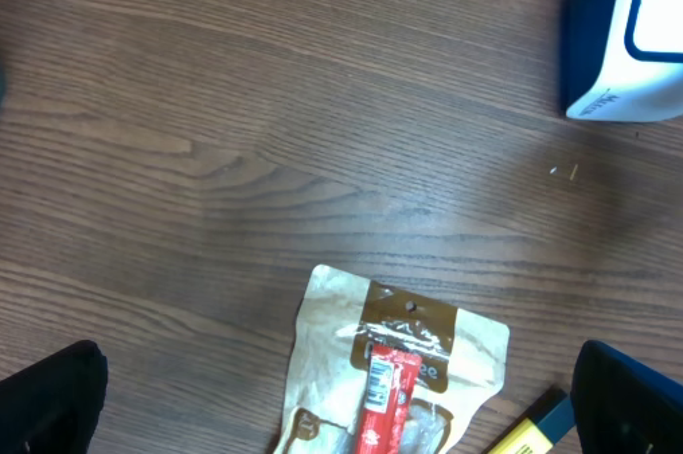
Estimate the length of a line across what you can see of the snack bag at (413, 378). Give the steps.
Physical span: about 15.1 cm
Edge pixels: (293, 358), (497, 392)
Span in pixels = sqrt((497 - 293)^2 + (392 - 358)^2) = 207 px
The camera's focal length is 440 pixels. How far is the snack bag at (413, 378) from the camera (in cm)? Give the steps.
Distance = focal length * physical span / span in pixels = 440 * 15.1 / 207 = 32.1 cm
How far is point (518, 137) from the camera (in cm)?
33.8
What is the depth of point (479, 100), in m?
0.34
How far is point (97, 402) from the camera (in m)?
0.09
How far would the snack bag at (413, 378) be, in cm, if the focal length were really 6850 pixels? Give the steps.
Distance = focal length * physical span / span in pixels = 6850 * 15.1 / 207 = 499.7 cm
